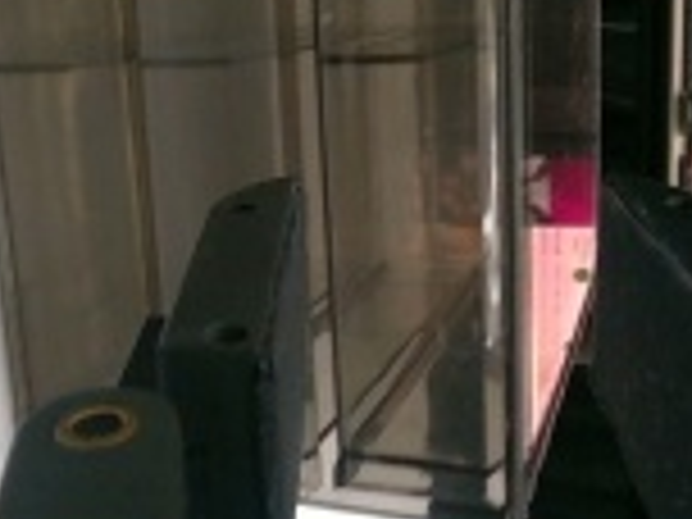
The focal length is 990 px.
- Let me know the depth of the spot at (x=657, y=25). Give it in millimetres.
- The depth is 1139 mm.
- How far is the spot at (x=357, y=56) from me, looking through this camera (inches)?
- Somewhere near 6.4 in.
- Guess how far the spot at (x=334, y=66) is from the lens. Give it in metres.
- Estimated at 0.164 m.
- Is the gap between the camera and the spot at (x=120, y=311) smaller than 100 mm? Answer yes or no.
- No
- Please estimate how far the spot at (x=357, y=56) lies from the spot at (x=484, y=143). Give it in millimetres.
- 25 mm
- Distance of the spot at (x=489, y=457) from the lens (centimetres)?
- I'd estimate 17.5 cm.
